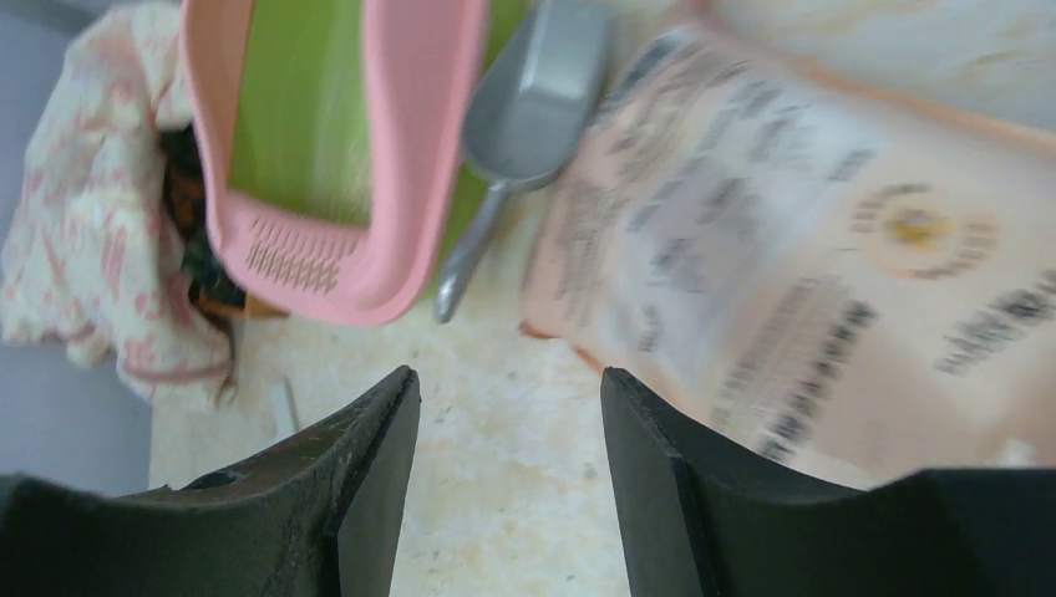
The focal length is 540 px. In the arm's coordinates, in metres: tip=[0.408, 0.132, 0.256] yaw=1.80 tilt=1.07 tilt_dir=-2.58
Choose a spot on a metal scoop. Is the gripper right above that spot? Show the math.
Metal scoop: pixel (533, 102)
Spot straight below the gripper: (666, 370)
Error right in the image ≈ -0.105 m
Error up in the image ≈ 0.191 m
Image right, in the arm's axes = (cos(yaw), sin(yaw)) = (cos(1.80), sin(1.80)) = (-0.227, 0.974)
Image up, in the arm's axes = (-sin(yaw), cos(yaw)) = (-0.974, -0.227)
Move = error right * image right + error up * image up = -0.105 * (-0.227, 0.974) + 0.191 * (-0.974, -0.227) = (-0.162, -0.146) m
Target = tip + move = (0.408, 0.132) + (-0.162, -0.146) = (0.246, -0.014) m
Length of the move = sqrt((-0.162)^2 + (-0.146)^2) = 0.218 m
Lined up (within 0.02 m)? 0.218 >= 0.02, so no
